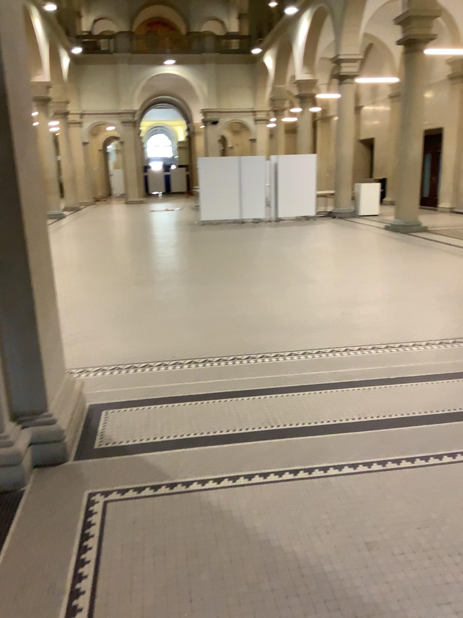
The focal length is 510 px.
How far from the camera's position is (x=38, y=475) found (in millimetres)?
2719

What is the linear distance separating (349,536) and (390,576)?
26 cm

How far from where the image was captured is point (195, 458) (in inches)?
111

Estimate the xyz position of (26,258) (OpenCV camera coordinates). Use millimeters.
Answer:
(-1075, -231, 2689)

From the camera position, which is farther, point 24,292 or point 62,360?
point 62,360

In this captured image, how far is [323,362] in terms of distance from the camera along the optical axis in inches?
165

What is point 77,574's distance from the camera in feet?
6.61

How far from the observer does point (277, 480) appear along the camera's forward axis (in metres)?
2.61

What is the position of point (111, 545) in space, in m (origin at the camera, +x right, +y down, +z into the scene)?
(-0.51, 1.03, 2.17)

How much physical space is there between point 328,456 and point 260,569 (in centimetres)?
92

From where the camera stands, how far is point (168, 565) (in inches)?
80.8

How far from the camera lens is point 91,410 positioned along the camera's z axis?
3414 mm

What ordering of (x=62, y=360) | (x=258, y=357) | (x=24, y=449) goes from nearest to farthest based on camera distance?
(x=24, y=449)
(x=62, y=360)
(x=258, y=357)

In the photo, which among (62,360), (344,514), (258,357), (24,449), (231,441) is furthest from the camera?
(258,357)

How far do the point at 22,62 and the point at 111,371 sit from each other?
2.27 m

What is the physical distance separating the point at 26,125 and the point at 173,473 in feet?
6.48

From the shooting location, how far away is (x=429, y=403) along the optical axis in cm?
337

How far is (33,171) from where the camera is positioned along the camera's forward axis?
276cm

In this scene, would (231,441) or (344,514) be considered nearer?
(344,514)

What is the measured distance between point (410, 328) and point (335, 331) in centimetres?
69

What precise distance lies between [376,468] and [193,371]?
5.75ft

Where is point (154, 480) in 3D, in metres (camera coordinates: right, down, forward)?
(-0.39, 0.92, 2.63)
